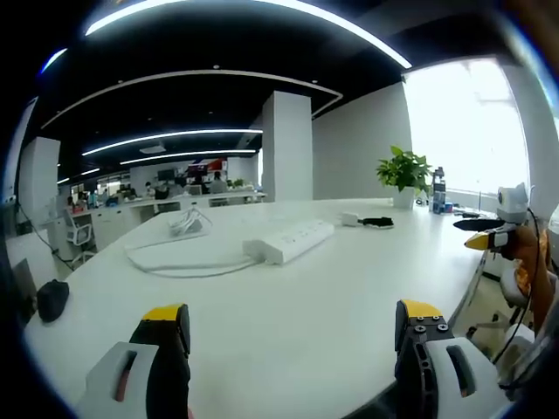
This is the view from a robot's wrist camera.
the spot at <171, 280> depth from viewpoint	0.202 m
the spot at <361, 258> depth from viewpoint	0.279 m
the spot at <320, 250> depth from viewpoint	0.329 m
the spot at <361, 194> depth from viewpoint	3.000 m
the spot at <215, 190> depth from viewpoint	3.250 m
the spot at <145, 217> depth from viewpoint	2.222 m
